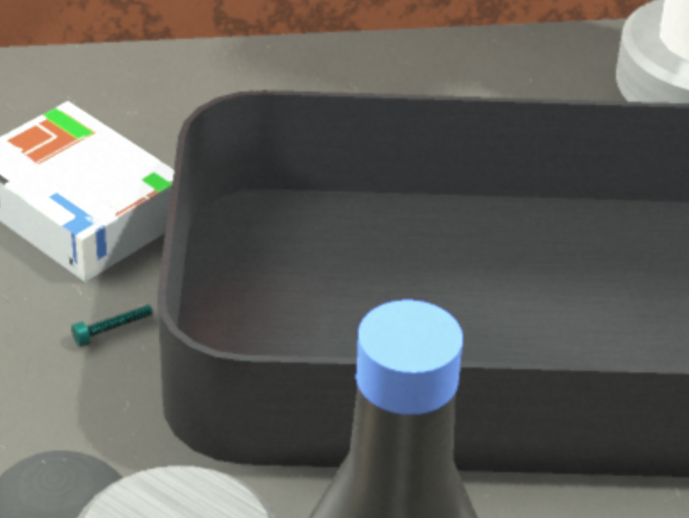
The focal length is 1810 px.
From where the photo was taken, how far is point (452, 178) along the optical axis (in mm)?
930

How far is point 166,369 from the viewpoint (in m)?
0.788

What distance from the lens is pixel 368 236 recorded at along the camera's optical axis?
91.0 centimetres

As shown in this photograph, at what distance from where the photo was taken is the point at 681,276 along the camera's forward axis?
894 mm

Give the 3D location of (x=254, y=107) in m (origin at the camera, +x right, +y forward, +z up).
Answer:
(-0.045, 0.901, 0.075)

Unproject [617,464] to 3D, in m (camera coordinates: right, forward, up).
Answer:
(0.119, 0.793, -0.090)

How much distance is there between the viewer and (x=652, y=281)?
0.891 meters

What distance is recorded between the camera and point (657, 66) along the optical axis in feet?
3.202

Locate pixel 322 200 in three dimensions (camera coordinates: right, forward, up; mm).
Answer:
(-11, 930, 30)

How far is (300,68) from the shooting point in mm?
1024

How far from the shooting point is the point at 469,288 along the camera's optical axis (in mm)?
883

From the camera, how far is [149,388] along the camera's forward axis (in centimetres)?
82.9
